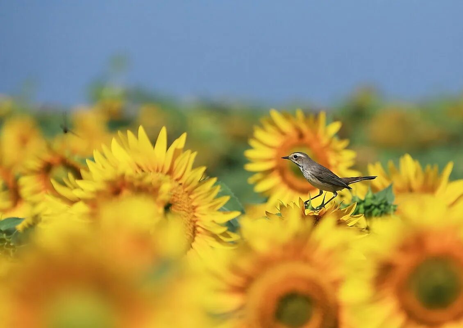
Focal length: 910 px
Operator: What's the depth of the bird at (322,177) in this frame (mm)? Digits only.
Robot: 1322
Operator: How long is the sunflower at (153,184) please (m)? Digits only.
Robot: 0.246
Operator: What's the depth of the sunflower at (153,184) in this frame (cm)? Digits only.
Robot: 111.8
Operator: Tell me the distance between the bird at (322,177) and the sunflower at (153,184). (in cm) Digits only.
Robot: 30.6
